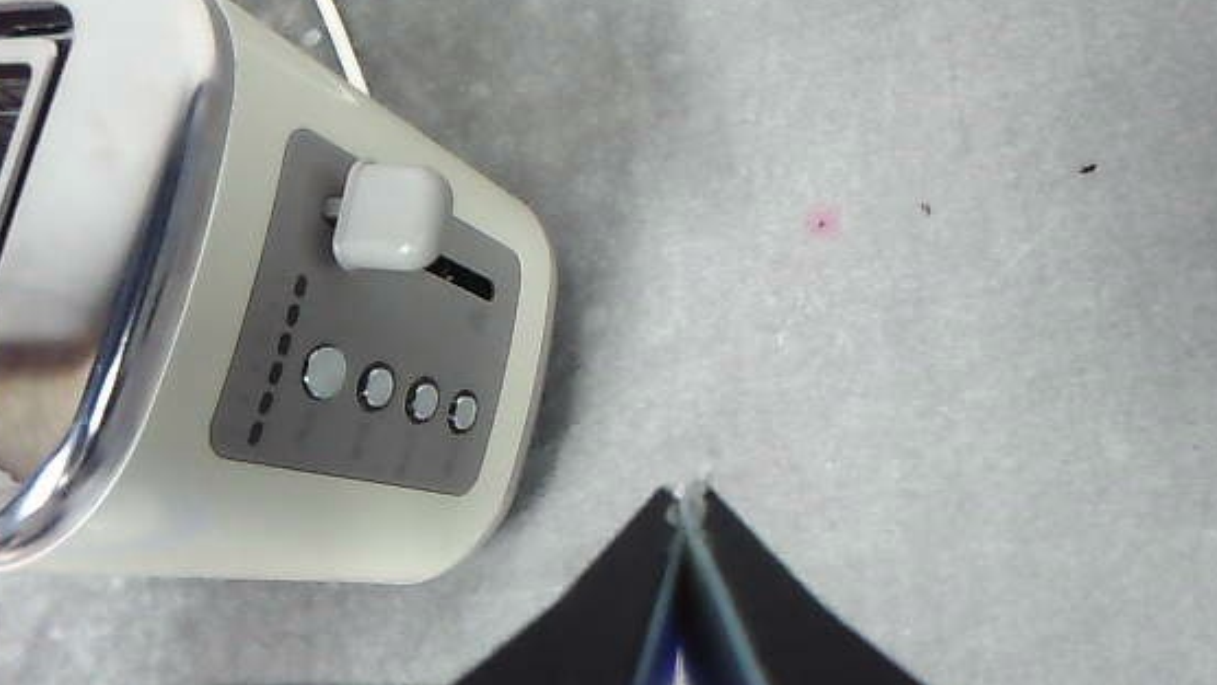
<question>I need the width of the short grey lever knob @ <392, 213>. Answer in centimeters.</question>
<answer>2.8</answer>
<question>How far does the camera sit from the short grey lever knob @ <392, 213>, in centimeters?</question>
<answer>23.6</answer>
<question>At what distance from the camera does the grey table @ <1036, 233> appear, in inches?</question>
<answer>12.8</answer>
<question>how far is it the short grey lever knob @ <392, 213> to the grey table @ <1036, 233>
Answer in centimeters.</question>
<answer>20.3</answer>
